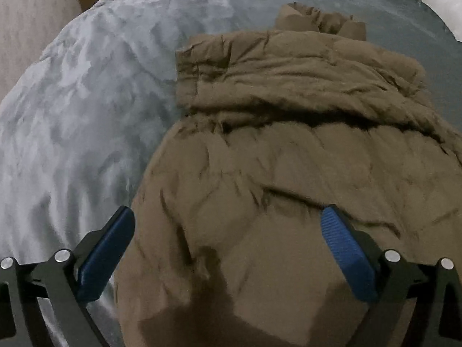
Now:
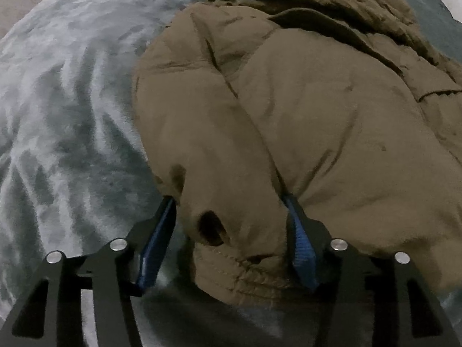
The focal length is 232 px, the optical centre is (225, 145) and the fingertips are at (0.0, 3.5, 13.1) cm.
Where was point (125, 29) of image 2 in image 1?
[104, 156]
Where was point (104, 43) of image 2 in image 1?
[85, 180]
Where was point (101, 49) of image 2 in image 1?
[83, 190]
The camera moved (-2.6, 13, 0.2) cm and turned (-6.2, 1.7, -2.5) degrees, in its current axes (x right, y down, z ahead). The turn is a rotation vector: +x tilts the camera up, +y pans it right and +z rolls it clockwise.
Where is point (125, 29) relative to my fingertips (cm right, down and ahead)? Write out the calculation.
In image 1: (104, 156)
Lens distortion: too large to triangulate
Estimated depth ≈ 25.0 cm
Right of the camera ≈ -12.9 cm
Down from the camera ≈ -15.0 cm
Offset = (right, down, depth) - fingertips = (-12.9, -15.0, 25.0) - (0.0, 3.5, 13.1) = (-12.9, -18.5, 11.9) cm
Between the fingers? no
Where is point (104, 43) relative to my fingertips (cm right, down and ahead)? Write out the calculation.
In image 1: (85, 180)
Lens distortion: too large to triangulate
Estimated depth ≈ 23.3 cm
Right of the camera ≈ -14.7 cm
Down from the camera ≈ -12.4 cm
Offset = (right, down, depth) - fingertips = (-14.7, -12.4, 23.3) - (0.0, 3.5, 13.1) = (-14.7, -15.9, 10.2) cm
Between the fingers? no
